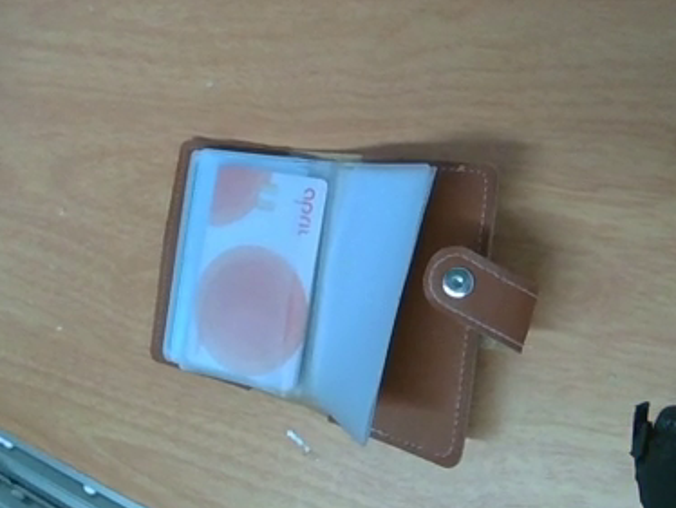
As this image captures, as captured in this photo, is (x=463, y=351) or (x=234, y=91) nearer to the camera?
(x=463, y=351)

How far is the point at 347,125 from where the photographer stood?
0.950 feet

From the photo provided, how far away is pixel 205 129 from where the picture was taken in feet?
1.069

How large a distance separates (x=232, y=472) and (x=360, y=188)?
0.139 metres

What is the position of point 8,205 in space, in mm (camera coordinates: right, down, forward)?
(-189, -28, 395)

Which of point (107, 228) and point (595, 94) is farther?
point (107, 228)

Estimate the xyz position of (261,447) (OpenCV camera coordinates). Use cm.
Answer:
(-3.3, 8.1, 30.6)

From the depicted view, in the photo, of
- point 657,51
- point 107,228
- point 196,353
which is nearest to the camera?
point 657,51

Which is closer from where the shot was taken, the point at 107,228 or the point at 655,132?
the point at 655,132

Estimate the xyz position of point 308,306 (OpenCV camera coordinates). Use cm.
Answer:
(-1.2, 2.0, 28.5)

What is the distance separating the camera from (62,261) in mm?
371

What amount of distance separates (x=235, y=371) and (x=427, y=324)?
0.092 meters

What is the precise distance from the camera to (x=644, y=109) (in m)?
0.236

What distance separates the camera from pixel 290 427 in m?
0.299

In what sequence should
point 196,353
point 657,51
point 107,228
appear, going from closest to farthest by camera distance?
point 657,51, point 196,353, point 107,228

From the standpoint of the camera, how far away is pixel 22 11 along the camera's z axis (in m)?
0.397

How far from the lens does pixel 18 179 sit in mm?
391

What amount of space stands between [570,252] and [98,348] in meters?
0.231

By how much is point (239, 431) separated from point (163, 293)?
70 millimetres

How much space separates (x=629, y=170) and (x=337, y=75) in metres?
0.121

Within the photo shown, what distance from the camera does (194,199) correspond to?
31.2 centimetres

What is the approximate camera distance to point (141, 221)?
1.129 ft

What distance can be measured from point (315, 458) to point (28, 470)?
0.187 metres
